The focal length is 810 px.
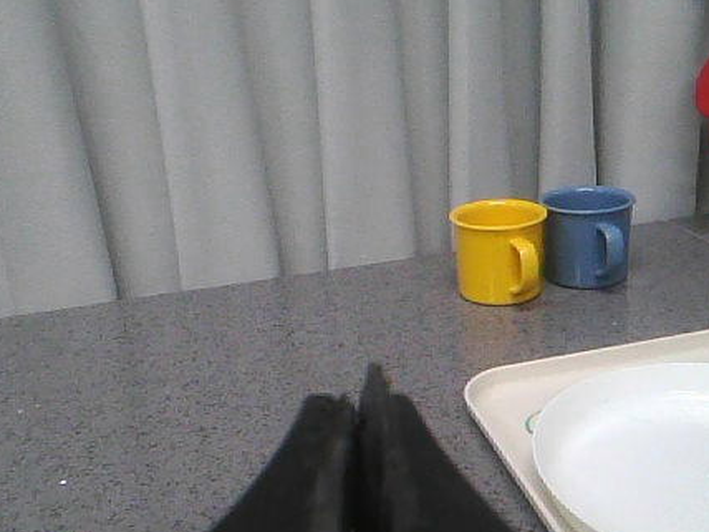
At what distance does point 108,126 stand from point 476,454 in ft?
1.425

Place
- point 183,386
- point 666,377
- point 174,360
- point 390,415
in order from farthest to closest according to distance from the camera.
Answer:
point 174,360
point 183,386
point 666,377
point 390,415

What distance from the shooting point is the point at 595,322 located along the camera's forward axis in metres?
0.613

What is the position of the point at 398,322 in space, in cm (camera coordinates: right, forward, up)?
(3.5, 64.4, -4.5)

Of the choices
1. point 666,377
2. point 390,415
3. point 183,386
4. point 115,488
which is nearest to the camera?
point 390,415

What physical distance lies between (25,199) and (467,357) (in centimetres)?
39.2

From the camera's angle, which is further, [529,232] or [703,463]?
[529,232]

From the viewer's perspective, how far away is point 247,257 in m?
0.750

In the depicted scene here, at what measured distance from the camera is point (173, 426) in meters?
0.516

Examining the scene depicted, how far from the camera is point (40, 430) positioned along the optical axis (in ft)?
1.733

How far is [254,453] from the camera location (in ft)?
1.571

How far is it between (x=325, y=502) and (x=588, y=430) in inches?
16.33

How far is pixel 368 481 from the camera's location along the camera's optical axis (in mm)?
99

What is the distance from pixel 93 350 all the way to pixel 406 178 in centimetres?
31.9

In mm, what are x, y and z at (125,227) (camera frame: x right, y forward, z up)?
(-206, 732, 34)

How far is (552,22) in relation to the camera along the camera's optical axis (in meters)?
0.743

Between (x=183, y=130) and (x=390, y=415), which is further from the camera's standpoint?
(x=183, y=130)

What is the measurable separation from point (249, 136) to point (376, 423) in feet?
2.072

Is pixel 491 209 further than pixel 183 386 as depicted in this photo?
Yes

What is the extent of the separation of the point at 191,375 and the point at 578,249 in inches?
12.74

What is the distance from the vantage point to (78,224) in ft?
2.304

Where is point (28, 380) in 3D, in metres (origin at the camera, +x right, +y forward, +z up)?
(-0.237, 0.598, -0.083)

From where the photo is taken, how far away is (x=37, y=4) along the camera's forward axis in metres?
0.648
